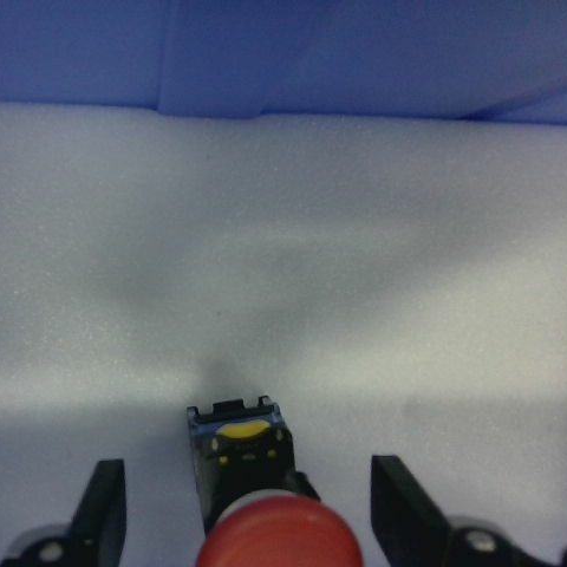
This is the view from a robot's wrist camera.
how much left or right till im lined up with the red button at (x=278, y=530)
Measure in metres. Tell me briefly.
Maybe 0.005m right.
